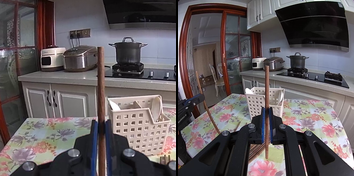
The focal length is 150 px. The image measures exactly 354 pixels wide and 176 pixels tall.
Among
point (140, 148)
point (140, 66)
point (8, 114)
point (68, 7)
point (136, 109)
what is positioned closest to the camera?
point (136, 109)

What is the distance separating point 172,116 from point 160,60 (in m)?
0.828

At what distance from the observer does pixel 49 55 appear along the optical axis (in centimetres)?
131.8

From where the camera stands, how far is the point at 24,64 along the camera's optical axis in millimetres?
1530

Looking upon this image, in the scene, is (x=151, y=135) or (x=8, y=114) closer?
(x=151, y=135)

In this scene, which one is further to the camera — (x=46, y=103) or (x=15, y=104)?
(x=15, y=104)

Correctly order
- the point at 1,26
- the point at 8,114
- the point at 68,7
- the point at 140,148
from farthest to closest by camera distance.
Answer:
the point at 68,7 > the point at 8,114 > the point at 1,26 > the point at 140,148

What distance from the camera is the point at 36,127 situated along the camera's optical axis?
543mm

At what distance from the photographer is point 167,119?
0.323 metres

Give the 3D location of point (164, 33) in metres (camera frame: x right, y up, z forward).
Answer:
(0.682, 0.494, 1.132)

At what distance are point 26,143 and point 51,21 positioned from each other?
5.124ft

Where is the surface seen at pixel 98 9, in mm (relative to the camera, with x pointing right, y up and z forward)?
(91, 805, 1362)

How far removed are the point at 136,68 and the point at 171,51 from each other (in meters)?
0.479

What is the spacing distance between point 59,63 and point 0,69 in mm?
600

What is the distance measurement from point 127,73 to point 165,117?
712mm

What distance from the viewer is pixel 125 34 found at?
130.7 centimetres

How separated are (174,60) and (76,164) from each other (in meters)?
1.371

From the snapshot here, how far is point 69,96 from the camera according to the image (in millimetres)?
1058

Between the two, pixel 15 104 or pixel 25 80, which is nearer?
pixel 25 80

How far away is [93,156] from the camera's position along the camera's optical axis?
75mm

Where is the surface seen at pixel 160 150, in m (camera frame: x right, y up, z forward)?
(0.193, -0.169, 0.334)

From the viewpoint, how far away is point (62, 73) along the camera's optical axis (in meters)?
1.232

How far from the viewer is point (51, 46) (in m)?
1.410
